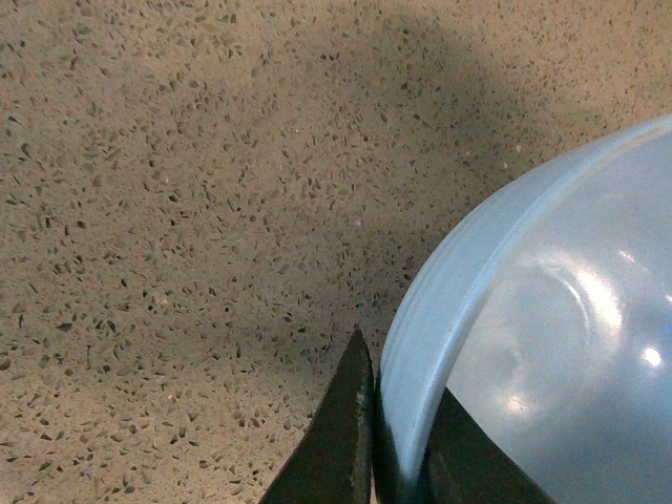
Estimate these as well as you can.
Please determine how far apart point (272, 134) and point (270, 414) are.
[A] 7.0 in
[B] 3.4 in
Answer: [B] 3.4 in
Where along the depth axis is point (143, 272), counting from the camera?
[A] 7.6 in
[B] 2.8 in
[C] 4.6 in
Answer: [C] 4.6 in
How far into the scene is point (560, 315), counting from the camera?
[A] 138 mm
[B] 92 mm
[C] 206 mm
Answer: [A] 138 mm
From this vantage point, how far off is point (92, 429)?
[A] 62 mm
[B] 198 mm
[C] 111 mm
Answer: [C] 111 mm
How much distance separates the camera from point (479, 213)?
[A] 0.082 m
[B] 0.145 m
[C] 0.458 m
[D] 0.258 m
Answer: [A] 0.082 m
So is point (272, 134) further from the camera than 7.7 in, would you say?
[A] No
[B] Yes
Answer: [A] No
